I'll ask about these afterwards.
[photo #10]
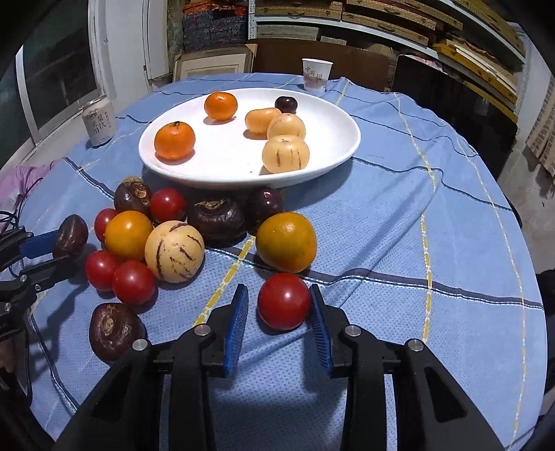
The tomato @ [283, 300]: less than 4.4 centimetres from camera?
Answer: No
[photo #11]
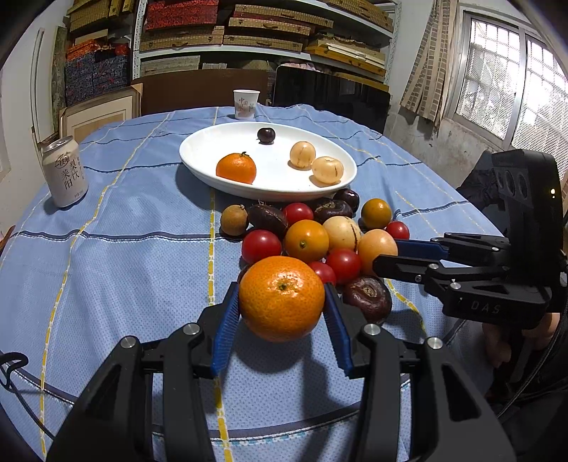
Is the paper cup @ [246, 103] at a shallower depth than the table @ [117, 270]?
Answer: No
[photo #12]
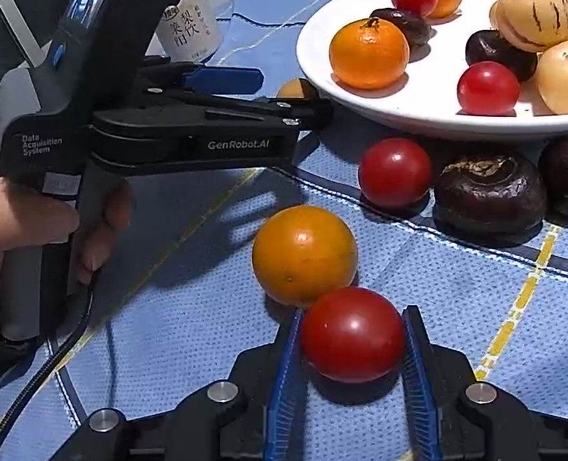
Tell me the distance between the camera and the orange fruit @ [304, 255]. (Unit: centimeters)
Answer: ~13.1 centimetres
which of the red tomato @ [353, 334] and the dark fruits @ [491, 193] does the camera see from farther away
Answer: The dark fruits
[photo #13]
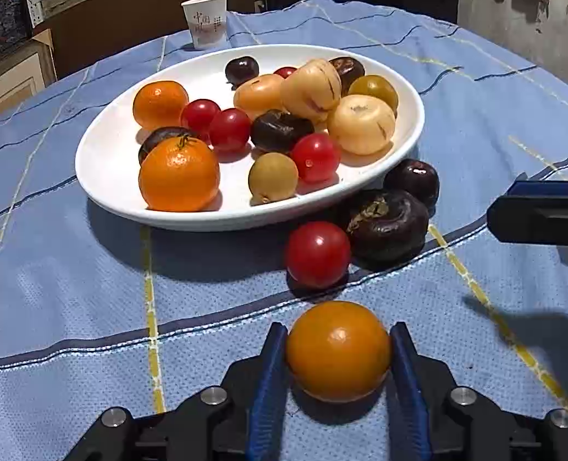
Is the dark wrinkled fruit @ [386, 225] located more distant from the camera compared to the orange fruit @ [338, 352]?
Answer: Yes
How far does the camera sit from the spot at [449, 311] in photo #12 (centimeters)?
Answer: ~12.9 centimetres
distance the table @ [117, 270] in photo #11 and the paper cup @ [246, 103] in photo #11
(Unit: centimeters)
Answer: ~52.3 centimetres
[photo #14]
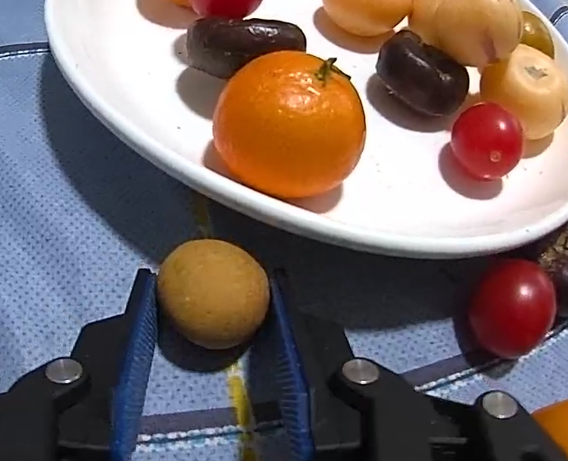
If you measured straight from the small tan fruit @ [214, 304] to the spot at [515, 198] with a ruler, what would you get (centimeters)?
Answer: ~12.3 centimetres
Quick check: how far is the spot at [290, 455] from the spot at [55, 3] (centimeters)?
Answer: ~16.9 centimetres
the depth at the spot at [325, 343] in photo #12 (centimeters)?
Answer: ~10.8 centimetres
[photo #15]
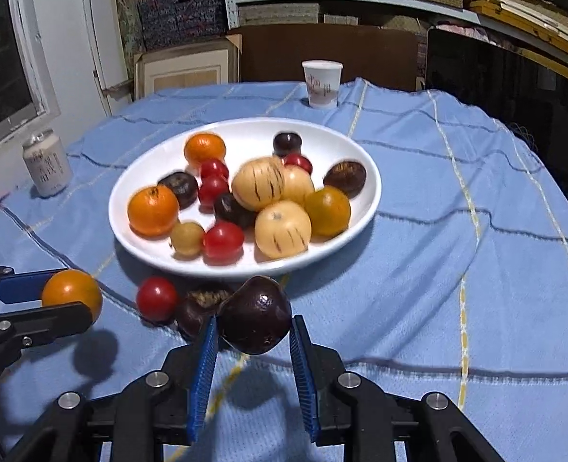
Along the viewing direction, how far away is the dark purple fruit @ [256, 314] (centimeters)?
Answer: ~11.2 centimetres
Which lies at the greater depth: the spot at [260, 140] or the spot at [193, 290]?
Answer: The spot at [260, 140]
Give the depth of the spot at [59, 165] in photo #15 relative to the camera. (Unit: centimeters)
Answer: ~32.9 centimetres
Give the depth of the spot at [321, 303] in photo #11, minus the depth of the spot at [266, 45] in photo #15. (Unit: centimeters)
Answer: -111.1 centimetres
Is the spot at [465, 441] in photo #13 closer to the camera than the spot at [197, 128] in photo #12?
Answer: Yes
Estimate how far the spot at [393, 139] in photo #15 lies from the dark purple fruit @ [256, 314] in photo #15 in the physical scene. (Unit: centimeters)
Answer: ~38.3 centimetres
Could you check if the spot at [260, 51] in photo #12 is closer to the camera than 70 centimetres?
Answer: Yes
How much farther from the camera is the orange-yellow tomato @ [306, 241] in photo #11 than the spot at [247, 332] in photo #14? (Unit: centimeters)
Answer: 5.1 centimetres
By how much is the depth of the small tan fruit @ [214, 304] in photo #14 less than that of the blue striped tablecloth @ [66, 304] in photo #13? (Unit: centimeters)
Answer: 5.6 centimetres
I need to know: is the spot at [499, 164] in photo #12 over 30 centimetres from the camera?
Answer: No
